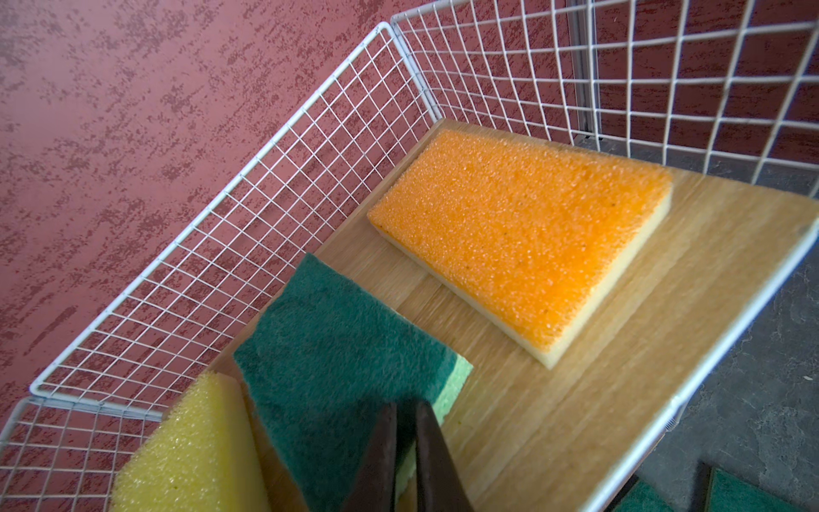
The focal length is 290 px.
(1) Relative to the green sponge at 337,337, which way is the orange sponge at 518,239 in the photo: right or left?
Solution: Right
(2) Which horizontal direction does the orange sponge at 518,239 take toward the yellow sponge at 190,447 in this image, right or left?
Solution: Left
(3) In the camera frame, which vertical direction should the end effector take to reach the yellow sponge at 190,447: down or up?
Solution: Down
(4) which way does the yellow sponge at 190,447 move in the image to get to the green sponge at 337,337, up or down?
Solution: Up
